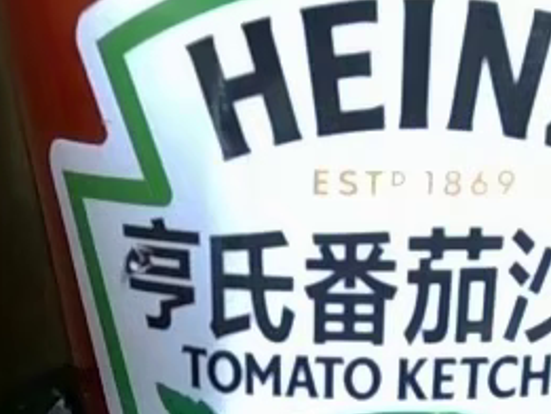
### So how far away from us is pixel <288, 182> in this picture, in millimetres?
61 mm

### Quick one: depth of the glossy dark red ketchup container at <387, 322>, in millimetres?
62 mm

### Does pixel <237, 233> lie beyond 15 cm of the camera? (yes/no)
No

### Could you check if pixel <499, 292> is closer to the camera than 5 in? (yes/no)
Yes

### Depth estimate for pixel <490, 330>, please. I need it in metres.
0.063 m

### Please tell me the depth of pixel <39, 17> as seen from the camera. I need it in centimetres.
6.4 cm

